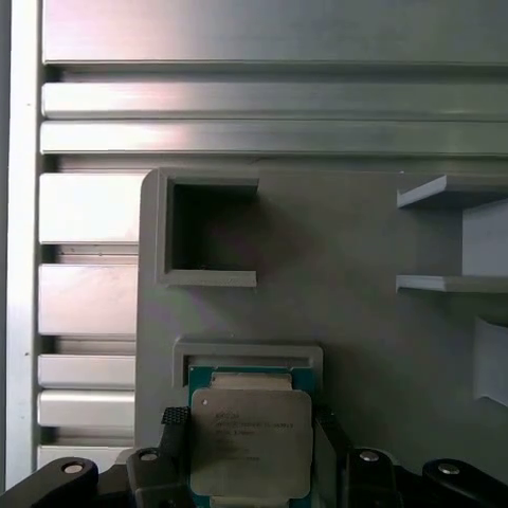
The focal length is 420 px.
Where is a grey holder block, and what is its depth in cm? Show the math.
Pixel: (500, 211)
Endpoints: (470, 177), (470, 291)
Span in pixels = 291 − 177 = 114 px
Physical span ≈ 3.7 cm
Distance from the camera = focal length × physical span ÷ span in pixels = 420 × 3.7 ÷ 114 = 13.6 cm
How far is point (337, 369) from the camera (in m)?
0.174
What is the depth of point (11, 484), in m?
0.182
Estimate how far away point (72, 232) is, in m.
0.184
